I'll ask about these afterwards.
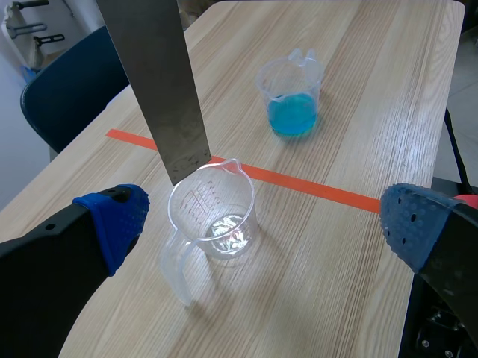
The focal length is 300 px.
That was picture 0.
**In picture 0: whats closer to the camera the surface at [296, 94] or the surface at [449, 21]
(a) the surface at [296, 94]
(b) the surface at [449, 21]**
a

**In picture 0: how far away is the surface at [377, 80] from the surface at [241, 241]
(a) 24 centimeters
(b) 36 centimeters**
b

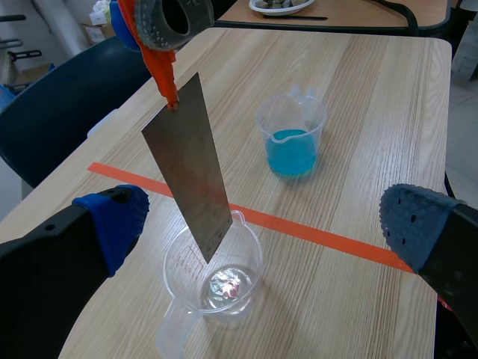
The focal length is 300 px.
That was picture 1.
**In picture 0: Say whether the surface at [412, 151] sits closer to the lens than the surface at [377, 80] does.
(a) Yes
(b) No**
a

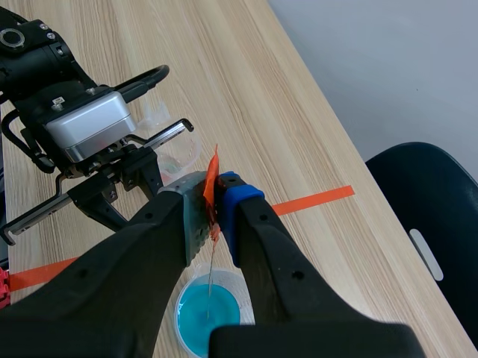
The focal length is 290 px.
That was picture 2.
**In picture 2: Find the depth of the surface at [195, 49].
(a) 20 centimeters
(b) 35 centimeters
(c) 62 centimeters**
c

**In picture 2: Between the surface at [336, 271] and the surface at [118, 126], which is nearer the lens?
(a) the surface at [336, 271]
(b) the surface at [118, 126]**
b

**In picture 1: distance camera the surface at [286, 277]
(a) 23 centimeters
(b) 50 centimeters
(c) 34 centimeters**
c

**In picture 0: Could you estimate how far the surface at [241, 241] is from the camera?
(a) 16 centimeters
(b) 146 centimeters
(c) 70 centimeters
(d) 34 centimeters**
d

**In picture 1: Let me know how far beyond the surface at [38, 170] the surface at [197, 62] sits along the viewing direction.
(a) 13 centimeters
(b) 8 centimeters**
a

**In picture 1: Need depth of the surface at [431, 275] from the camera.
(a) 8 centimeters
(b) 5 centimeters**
a

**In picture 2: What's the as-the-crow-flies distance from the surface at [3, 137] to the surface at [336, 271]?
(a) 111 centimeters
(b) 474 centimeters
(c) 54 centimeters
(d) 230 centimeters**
c

